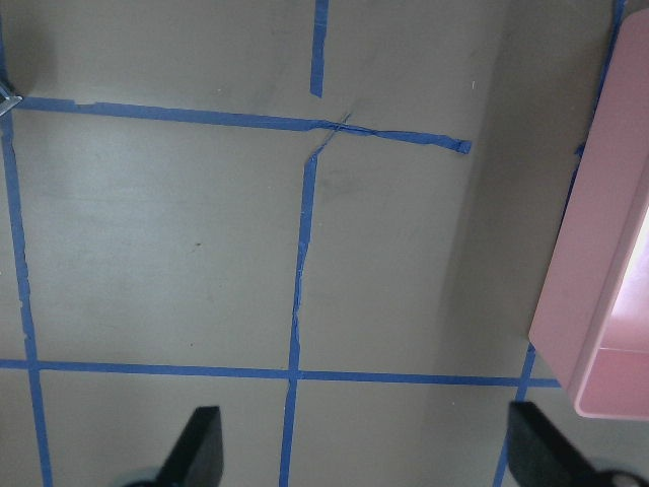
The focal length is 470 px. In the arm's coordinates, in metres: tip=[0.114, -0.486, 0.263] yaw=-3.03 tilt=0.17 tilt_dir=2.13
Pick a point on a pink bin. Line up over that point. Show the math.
Pink bin: at (589, 332)
Spot straight below the gripper: (319, 234)
Gap right in the picture ≈ 0.204 m
Gap up in the picture ≈ -0.067 m
Picture right, in the arm's axes = (cos(yaw), sin(yaw)) = (cos(-3.03), sin(-3.03)) = (-0.994, -0.111)
Picture up, in the arm's axes = (-sin(yaw), cos(yaw)) = (0.111, -0.994)
Move = gap right * picture right + gap up * picture up = 0.204 * (-0.994, -0.111) + (-0.067) * (0.111, -0.994) = (-0.210, 0.044) m
Target = tip + move = (0.114, -0.486) + (-0.210, 0.044) = (-0.096, -0.442) m
Length of the move = sqrt((-0.210)^2 + 0.044^2) = 0.215 m
Lined up to begin with (within 0.02 m)? 0.215 >= 0.02, so no
